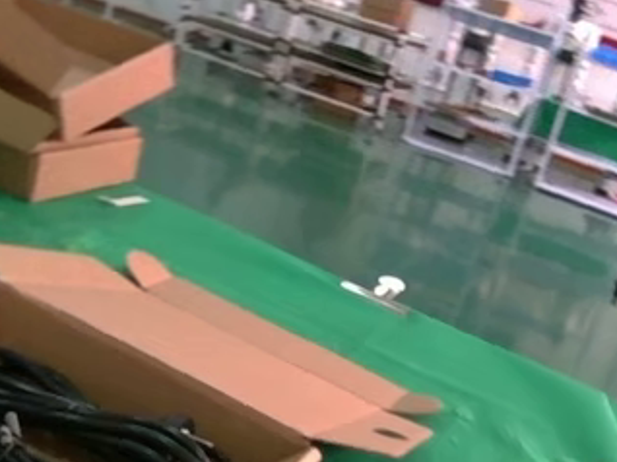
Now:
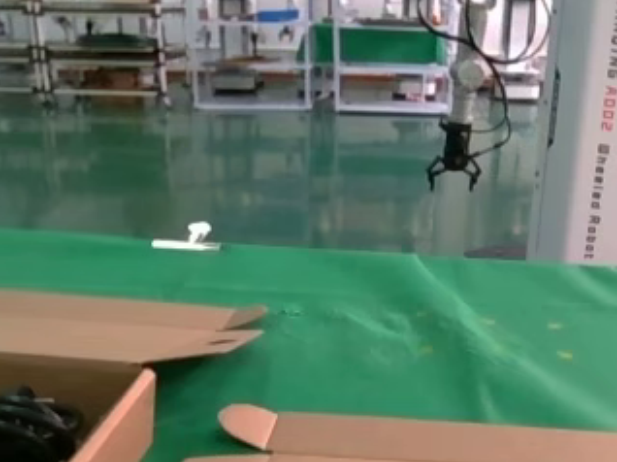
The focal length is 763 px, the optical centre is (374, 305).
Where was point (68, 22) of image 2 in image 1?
[318, 26]
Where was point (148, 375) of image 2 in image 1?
[313, 455]
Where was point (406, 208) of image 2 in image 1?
[568, 302]
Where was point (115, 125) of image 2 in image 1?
[324, 131]
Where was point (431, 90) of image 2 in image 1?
out of view
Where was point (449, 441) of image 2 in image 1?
out of view
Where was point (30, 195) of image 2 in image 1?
[228, 171]
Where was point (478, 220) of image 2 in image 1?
out of view
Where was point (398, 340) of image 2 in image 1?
out of view
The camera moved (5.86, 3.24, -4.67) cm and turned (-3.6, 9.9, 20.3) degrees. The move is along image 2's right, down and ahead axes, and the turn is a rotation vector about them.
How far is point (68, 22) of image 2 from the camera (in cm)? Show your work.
Match in image 1: (318, 26)
Lens distortion: small
With the camera's turn undone = (318, 26) rotated by (3.6, -9.9, -20.3) degrees = (72, 22)
Shift in x = 72 − 68 = 4 px, too small to triangulate
Depth by eye ≈ 483.8 cm
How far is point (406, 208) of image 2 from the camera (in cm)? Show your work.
Match in image 1: (568, 302)
Lens distortion: small
With the camera's turn undone = (568, 302) rotated by (3.6, -9.9, -20.3) degrees = (414, 213)
Shift in x = 414 − 406 = 8 px, too small to triangulate
Depth by eye ≈ 330.6 cm
